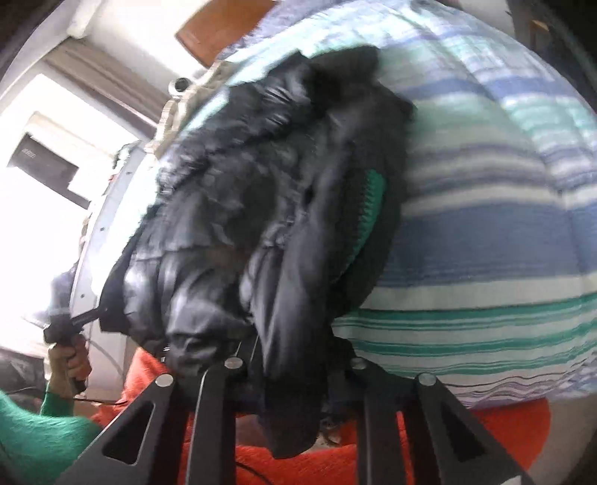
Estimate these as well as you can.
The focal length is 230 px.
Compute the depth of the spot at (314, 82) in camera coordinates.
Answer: It's roughly 20.4 cm from the lens.
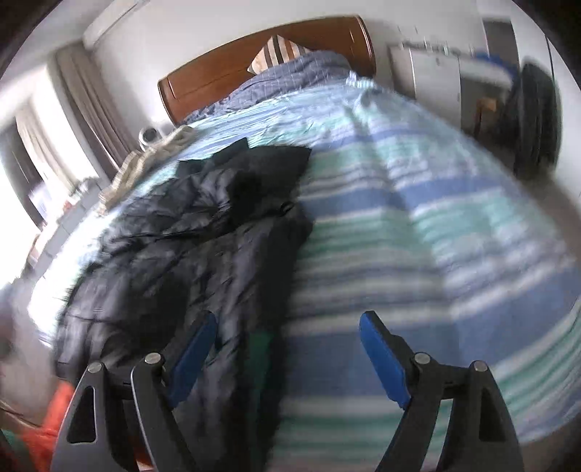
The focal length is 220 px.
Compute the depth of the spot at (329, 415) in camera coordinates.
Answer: It's roughly 13.2 cm from the lens.
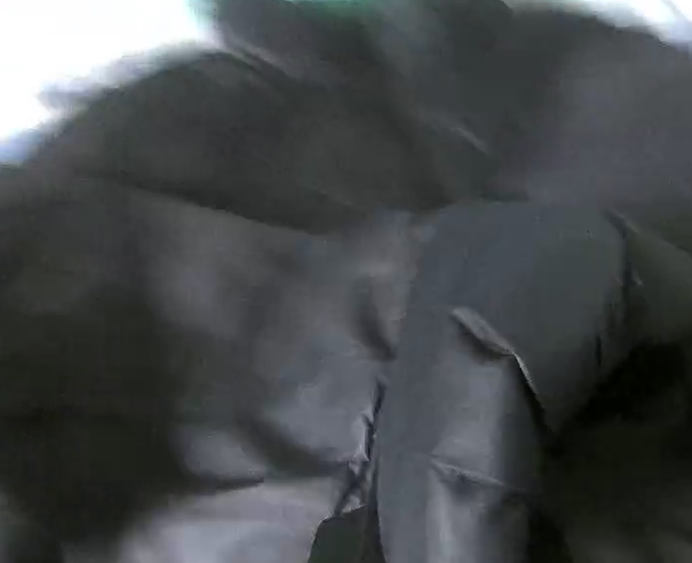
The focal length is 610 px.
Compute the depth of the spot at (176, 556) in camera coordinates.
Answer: It's roughly 19.0 cm from the lens.
